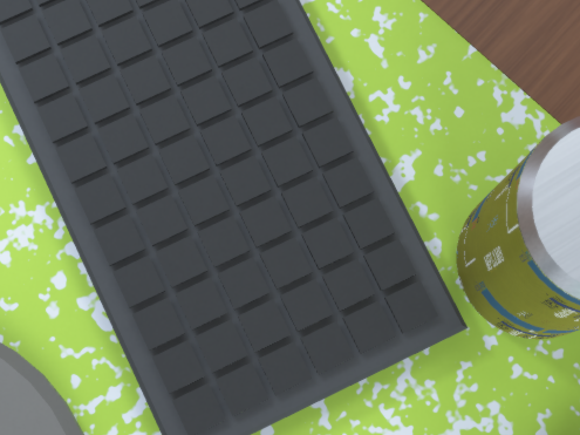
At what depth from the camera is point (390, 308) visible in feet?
1.63

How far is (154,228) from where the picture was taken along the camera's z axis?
1.634 feet

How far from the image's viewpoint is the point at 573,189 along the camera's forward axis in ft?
1.31

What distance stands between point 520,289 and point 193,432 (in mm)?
142

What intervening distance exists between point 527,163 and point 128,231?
17.3 cm

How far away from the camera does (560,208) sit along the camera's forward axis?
1.307 feet

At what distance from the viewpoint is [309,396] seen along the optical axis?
0.49 meters

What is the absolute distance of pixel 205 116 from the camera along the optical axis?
507mm

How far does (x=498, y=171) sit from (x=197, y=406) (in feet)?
0.53

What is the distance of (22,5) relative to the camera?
0.51m

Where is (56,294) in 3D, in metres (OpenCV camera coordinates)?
(-0.097, 0.032, 0.508)

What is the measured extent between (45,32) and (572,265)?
0.808 ft

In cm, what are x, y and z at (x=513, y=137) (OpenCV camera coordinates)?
(9.6, -3.4, 52.9)

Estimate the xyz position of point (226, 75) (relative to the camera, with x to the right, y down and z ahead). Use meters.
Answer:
(-0.026, -0.059, 0.511)

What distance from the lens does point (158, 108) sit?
19.97 inches

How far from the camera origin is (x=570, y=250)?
0.40 metres
